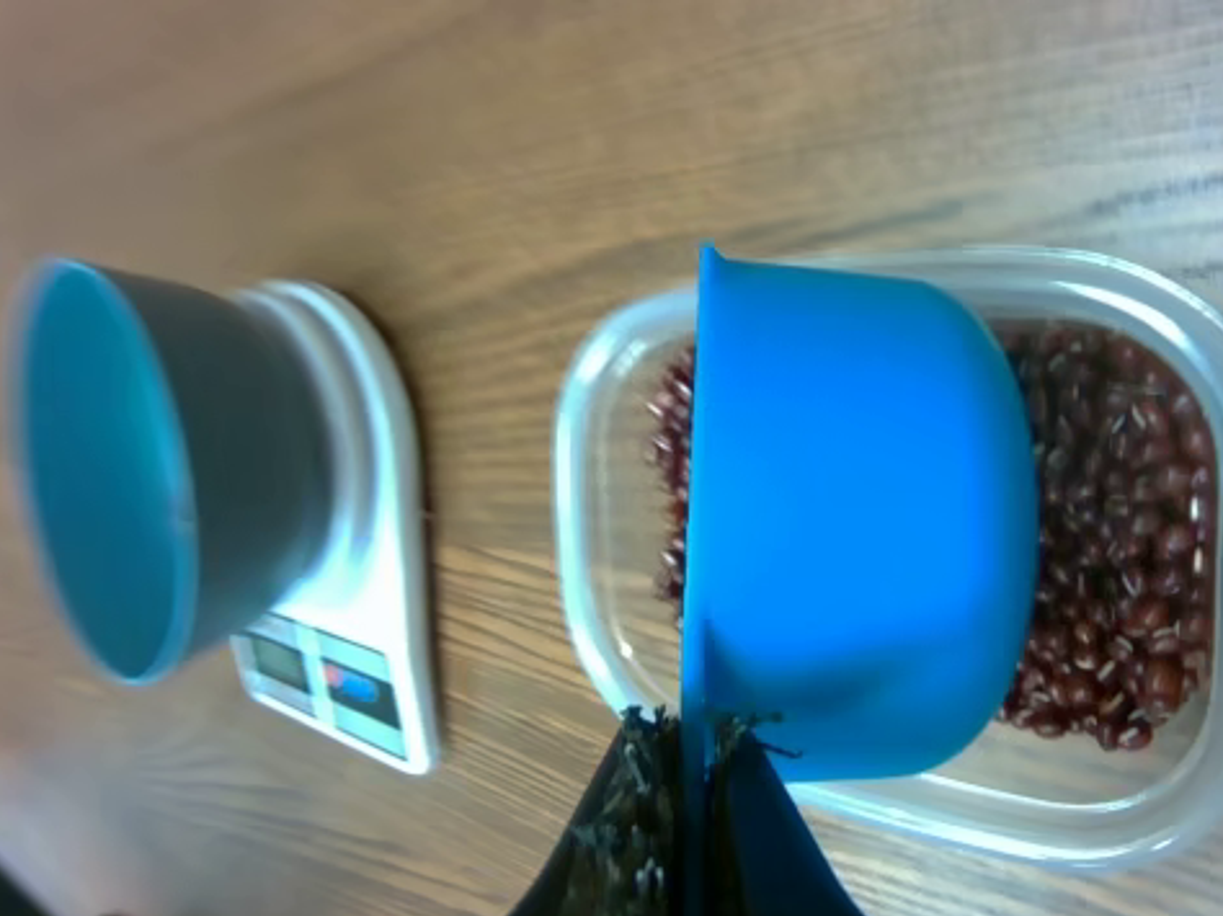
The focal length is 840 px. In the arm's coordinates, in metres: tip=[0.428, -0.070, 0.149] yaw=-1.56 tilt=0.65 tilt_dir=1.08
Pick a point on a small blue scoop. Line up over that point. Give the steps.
Small blue scoop: pixel (860, 537)
Going straight down, the gripper lands at: (777, 716)
Error right in the picture ≈ 0.007 m
Error up in the picture ≈ 0.022 m
Picture right, in the arm's axes = (cos(yaw), sin(yaw)) = (cos(-1.56), sin(-1.56)) = (0.011, -1.000)
Picture up, in the arm's axes = (-sin(yaw), cos(yaw)) = (1.000, 0.011)
Move = error right × picture right + error up × picture up = 0.007 × (0.011, -1.000) + 0.022 × (1.000, 0.011) = (0.022, -0.007) m
Goal = tip + move = (0.428, -0.070) + (0.022, -0.007) = (0.450, -0.077) m
Distance to move = √(0.022² + (-0.007)²) = 0.023 m
Already lined up (within 0.02 m)? 0.023 ≥ 0.02, so no
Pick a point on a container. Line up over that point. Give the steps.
Container: pixel (1056, 803)
Going straight down, the gripper lands at: (777, 716)
Error right in the picture ≈ 0.021 m
Error up in the picture ≈ -0.044 m
Picture right, in the arm's axes = (cos(yaw), sin(yaw)) = (cos(-1.56), sin(-1.56)) = (0.011, -1.000)
Picture up, in the arm's axes = (-sin(yaw), cos(yaw)) = (1.000, 0.011)
Move = error right × picture right + error up × picture up = 0.021 × (0.011, -1.000) + (-0.044) × (1.000, 0.011) = (-0.044, -0.021) m
Goal = tip + move = (0.428, -0.070) + (-0.044, -0.021) = (0.384, -0.091) m
Distance to move = √((-0.044)² + (-0.021)²) = 0.049 m
Already lined up (within 0.02 m)? 0.049 ≥ 0.02, so no
